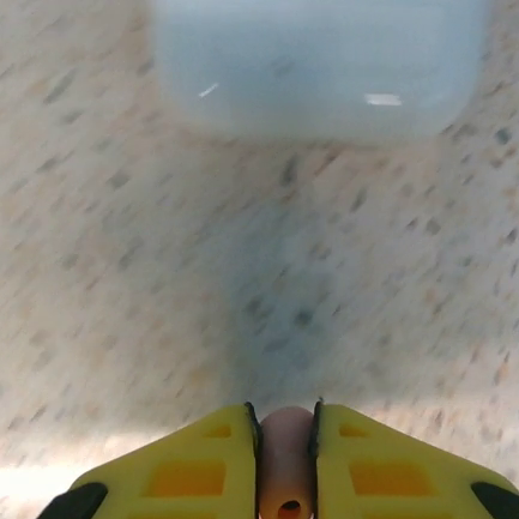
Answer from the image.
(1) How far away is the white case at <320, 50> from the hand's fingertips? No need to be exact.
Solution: 7 cm.
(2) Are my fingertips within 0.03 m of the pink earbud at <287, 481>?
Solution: Yes.
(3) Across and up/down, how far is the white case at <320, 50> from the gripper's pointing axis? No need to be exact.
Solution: Right 1 cm; up 7 cm.
